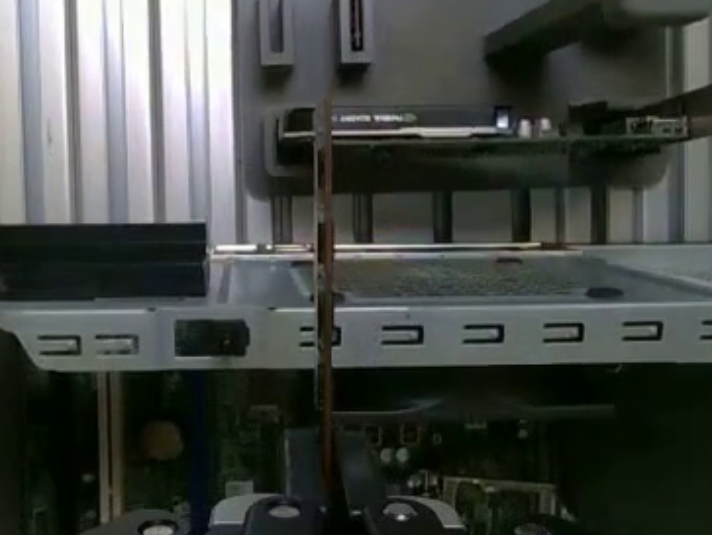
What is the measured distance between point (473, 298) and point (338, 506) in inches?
4.14

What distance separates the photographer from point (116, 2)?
1.139 feet

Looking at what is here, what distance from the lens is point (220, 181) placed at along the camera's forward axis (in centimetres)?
36.3

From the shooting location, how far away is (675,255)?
395 millimetres

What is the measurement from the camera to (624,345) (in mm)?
221

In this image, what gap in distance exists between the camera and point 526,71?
375 mm

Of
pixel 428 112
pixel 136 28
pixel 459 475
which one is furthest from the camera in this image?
pixel 459 475

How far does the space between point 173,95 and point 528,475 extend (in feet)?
0.817

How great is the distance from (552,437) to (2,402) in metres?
0.256

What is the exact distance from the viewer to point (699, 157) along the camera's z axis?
1.312 ft

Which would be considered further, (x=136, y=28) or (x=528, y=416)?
(x=136, y=28)

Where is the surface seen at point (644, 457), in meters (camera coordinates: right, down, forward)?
(0.108, 0.071, 0.311)

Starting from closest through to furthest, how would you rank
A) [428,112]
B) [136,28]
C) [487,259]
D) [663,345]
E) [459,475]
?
[663,345]
[428,112]
[487,259]
[136,28]
[459,475]

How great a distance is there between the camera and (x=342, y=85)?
1.191 ft

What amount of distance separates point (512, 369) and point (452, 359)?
3.1cm

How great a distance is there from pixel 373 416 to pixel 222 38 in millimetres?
209

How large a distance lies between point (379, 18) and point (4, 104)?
0.595 feet

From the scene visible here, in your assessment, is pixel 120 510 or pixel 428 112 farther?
pixel 120 510

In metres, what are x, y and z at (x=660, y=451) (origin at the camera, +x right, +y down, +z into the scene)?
(0.110, 0.066, 0.299)

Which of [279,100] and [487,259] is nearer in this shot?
[487,259]

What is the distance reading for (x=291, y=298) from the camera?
0.228m

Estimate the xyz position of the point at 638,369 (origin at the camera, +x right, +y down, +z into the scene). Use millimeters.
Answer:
(107, 38, 312)

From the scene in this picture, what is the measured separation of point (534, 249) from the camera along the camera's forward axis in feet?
1.216
